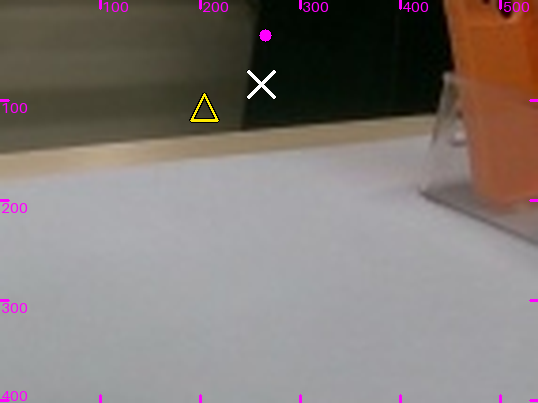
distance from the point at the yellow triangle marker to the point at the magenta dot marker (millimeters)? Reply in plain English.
I get 480 millimeters.
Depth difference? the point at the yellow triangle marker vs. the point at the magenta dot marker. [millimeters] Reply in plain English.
by 452 millimeters
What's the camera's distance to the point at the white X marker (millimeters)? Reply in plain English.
Somewhere near 1571 millimeters.
